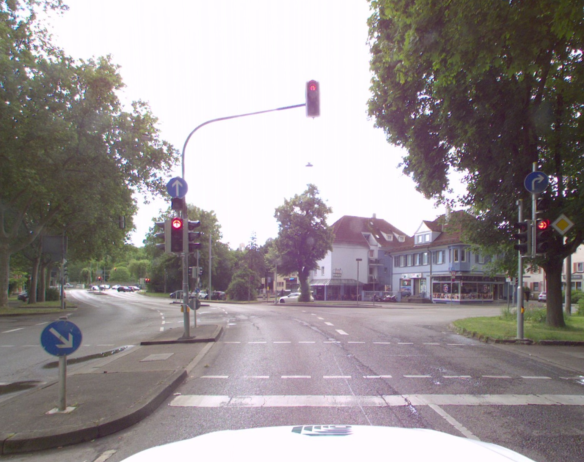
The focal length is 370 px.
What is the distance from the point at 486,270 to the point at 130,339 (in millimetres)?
13691

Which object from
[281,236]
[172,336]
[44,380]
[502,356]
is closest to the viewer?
[44,380]

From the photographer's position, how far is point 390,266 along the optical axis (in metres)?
60.4

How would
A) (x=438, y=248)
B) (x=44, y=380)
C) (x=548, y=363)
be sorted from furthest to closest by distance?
(x=438, y=248)
(x=548, y=363)
(x=44, y=380)

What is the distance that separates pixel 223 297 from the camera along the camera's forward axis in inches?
1838

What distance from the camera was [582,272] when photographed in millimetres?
48590

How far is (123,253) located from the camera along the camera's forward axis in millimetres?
54830

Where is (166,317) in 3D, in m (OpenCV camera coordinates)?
(-6.68, 4.64, 19.80)

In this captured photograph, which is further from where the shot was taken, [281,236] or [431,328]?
[281,236]

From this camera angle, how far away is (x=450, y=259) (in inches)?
1699

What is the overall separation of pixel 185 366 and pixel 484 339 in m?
8.55

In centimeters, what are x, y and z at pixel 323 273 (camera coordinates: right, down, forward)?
(523, 685, 5913)

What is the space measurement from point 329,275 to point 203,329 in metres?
44.9

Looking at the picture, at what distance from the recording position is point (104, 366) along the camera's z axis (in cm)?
737

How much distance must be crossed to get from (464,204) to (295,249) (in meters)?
21.9

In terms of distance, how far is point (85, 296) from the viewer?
68.2 meters

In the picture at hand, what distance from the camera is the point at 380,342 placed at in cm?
993

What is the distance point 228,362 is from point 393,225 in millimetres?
62468

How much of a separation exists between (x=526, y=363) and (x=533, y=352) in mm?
1294

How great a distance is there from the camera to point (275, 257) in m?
40.0

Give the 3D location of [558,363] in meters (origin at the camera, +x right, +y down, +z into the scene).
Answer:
(5.46, 2.65, 6.86)

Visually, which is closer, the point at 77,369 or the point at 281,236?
the point at 77,369

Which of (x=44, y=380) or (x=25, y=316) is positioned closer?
(x=44, y=380)
